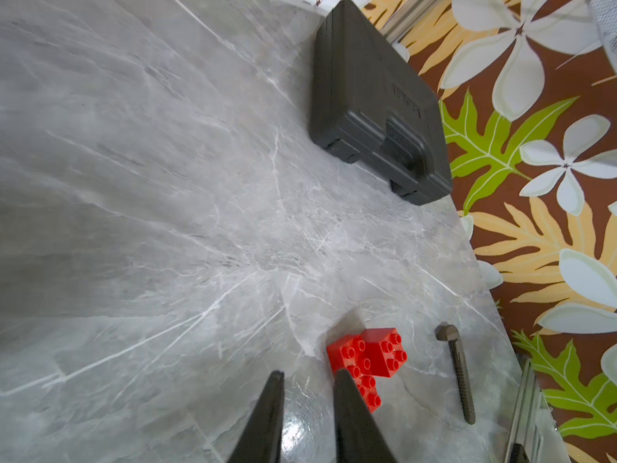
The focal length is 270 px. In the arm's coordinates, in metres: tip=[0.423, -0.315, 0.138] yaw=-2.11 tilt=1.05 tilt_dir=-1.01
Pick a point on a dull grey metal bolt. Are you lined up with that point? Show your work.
Dull grey metal bolt: pixel (446, 333)
Spot straight below the gripper: (199, 374)
Offset right in the picture ≈ 0.332 m
Offset up in the picture ≈ 0.040 m
Picture right, in the arm's axes = (cos(yaw), sin(yaw)) = (cos(-2.11), sin(-2.11)) = (-0.513, -0.858)
Picture up, in the arm's axes = (-sin(yaw), cos(yaw)) = (0.858, -0.513)
Move = offset right × picture right + offset up × picture up = 0.332 × (-0.513, -0.858) + 0.040 × (0.858, -0.513) = (-0.136, -0.305) m
Goal = tip + move = (0.423, -0.315) + (-0.136, -0.305) = (0.287, -0.620) m
Length of the move = √((-0.136)² + (-0.305)²) = 0.334 m
Lined up (within 0.02 m)? 0.334 ≥ 0.02, so no
